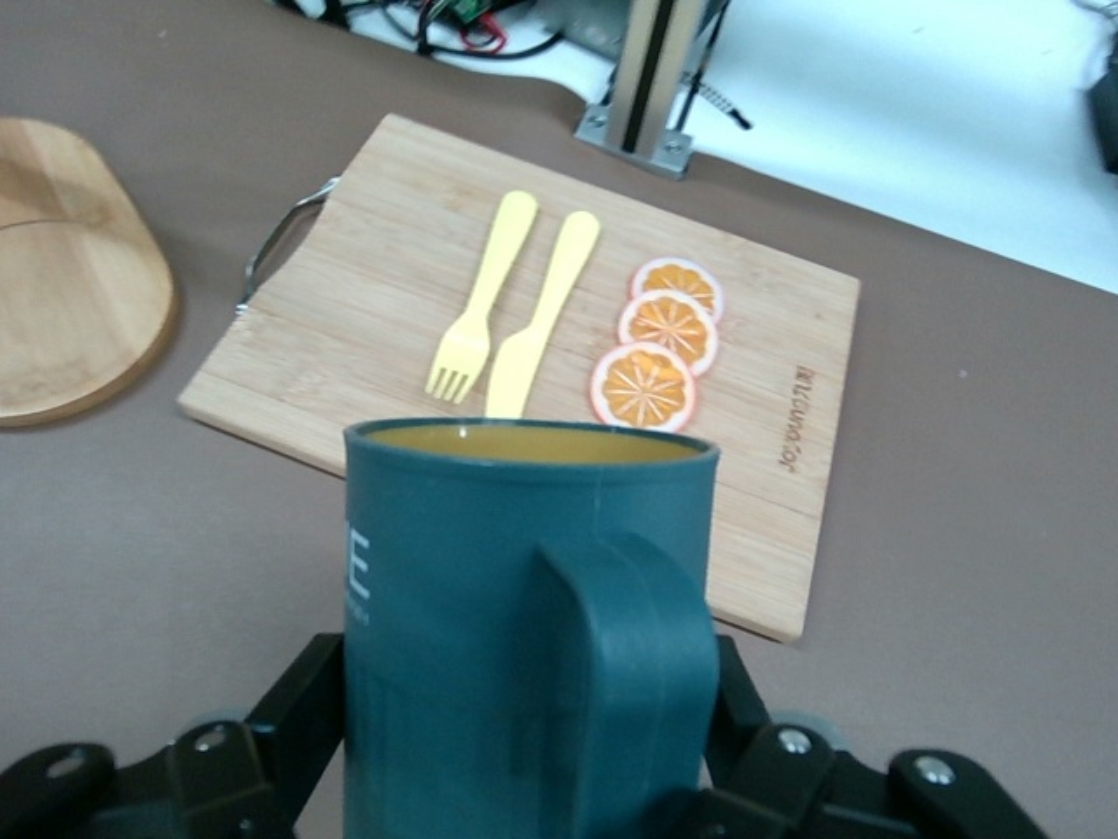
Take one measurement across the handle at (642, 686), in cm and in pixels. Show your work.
Real size ≈ 1.9 cm
Endpoints: (585, 692), (716, 679)
Size in pixels = √((716 − 585)² + (692 − 679)²) = 132 px
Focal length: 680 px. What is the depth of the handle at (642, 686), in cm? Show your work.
Depth = focal length × real size ÷ size in pixels = 680 × 1.9 ÷ 132 = 9.8 cm
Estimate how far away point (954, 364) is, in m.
0.433
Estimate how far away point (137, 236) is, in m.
0.384
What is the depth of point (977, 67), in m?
0.611
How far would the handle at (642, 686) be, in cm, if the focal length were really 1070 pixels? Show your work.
Depth = focal length × real size ÷ size in pixels = 1070 × 1.9 ÷ 132 = 15.4 cm
